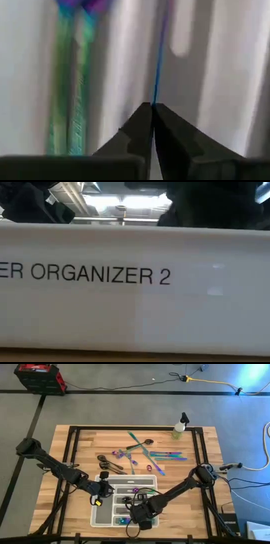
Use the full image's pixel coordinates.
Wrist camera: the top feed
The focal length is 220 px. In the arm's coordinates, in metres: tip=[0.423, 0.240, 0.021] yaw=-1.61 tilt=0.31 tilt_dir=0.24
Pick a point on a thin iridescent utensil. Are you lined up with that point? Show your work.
Thin iridescent utensil: at (159, 57)
Spot straight below the gripper: (154, 107)
Error right in the image ≈ 0.002 m
Error up in the image ≈ 0.028 m
Image right, in the arm's axes = (cos(yaw), sin(yaw)) = (cos(-1.61), sin(-1.61)) = (-0.039, -0.999)
Image up, in the arm's axes = (-sin(yaw), cos(yaw)) = (0.999, -0.039)
Move = error right · image right + error up · image up = 0.002 · (-0.039, -0.999) + 0.028 · (0.999, -0.039) = (0.028, -0.003) m
Goal = tip + move = (0.423, 0.240) + (0.028, -0.003) = (0.451, 0.237) m
Length of the move = √(0.028² + (-0.003)²) = 0.028 m
Lined up (within 0.02 m)? 0.028 ≥ 0.02, so no
